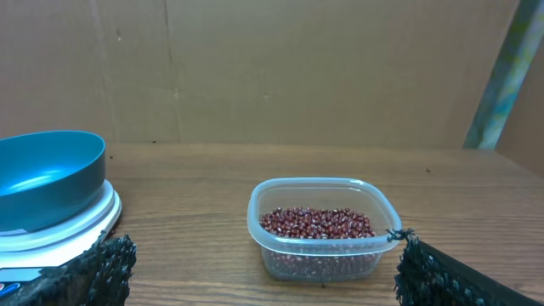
Direction to move the gripper sideways, away from the white scale at (32, 251): right.
With respect to the fingertips, the blue bowl at (52, 161) shows up on the left side of the frame.
In image terms, the vertical direction the blue bowl at (52, 161) must move to reach the white scale at (32, 251) is down.
